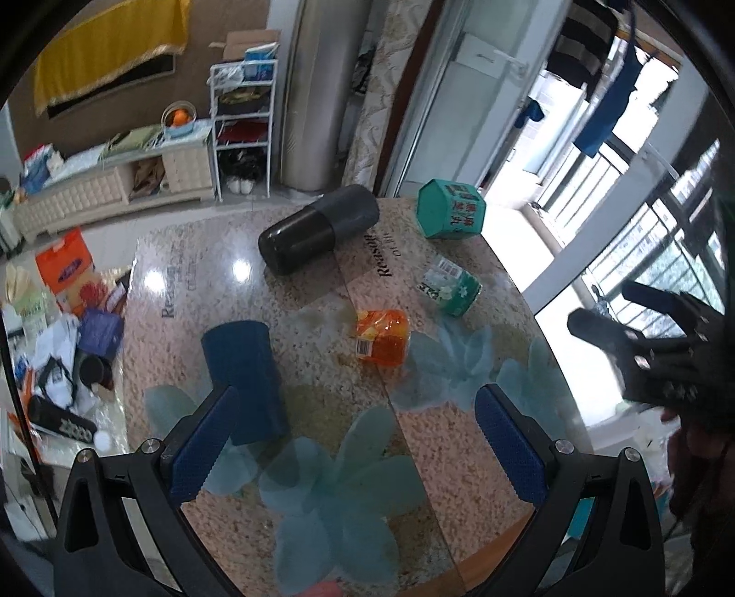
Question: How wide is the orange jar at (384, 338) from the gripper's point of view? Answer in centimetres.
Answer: About 5.8 cm.

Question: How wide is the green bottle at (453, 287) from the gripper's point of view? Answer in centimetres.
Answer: About 7.6 cm.

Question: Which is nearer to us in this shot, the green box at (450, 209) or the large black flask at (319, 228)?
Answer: The large black flask sits closer.

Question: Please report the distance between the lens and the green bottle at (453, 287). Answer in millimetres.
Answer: It's roughly 367 mm from the lens.

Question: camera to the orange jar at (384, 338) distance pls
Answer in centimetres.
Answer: It's roughly 29.8 cm from the lens.

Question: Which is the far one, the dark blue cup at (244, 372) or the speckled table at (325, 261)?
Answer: I think the speckled table.

